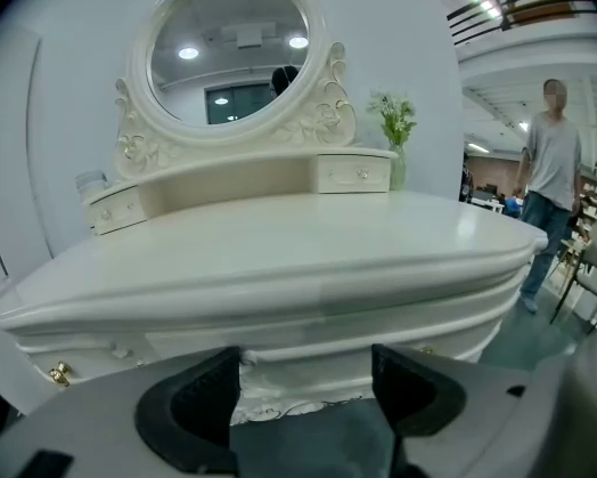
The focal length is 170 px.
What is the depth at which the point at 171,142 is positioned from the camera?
1.155ft

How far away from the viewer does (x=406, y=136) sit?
0.368m

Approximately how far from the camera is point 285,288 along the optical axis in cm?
7.1

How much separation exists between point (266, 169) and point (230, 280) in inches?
13.53

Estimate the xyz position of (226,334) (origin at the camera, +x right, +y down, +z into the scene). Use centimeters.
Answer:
(-3.8, 4.9, 7.7)

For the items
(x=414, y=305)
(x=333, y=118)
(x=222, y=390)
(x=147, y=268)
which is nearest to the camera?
(x=222, y=390)

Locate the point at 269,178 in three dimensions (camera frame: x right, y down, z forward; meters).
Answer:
(-0.066, -0.139, 0.386)

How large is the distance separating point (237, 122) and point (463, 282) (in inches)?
19.24

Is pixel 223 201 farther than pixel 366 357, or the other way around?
pixel 223 201

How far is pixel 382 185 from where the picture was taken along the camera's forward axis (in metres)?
0.357

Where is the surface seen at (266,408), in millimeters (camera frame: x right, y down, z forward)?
(-38, 181, 131)

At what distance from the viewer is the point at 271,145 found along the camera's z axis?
40.2cm

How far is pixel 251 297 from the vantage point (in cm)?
7.0

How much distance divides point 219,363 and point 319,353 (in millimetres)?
52

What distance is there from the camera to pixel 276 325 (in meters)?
0.078

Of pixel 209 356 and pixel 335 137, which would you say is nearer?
pixel 209 356

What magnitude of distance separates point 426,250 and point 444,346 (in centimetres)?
7.5

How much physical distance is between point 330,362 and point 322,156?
1.101 feet

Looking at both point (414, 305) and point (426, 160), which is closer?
point (414, 305)

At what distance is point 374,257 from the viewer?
7.9cm

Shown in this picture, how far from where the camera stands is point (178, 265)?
0.338 feet

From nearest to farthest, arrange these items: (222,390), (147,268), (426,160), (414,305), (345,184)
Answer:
(222,390) < (414,305) < (147,268) < (345,184) < (426,160)

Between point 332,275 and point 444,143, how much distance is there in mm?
799
